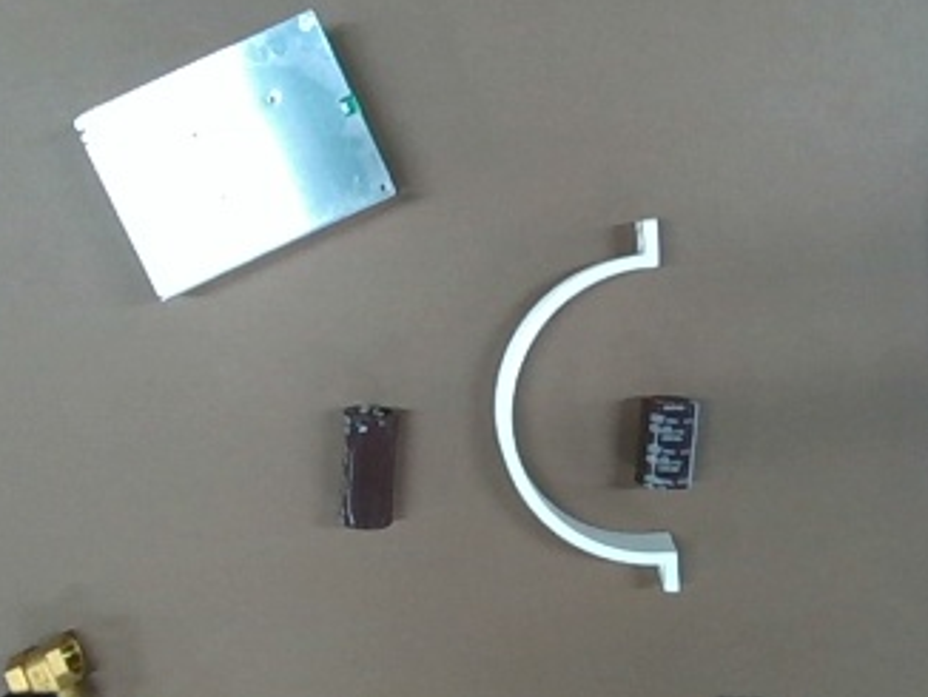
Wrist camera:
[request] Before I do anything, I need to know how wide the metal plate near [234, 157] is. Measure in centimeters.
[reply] About 12.9 centimeters across.
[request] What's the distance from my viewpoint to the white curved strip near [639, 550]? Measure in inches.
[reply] I'd estimate 23.4 inches.
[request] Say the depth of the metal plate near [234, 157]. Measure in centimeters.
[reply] The depth is 54.4 centimeters.
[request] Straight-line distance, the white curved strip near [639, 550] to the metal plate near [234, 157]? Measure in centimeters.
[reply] 29.4 centimeters
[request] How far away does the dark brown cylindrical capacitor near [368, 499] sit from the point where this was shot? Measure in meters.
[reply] Roughly 0.580 meters from the viewpoint.
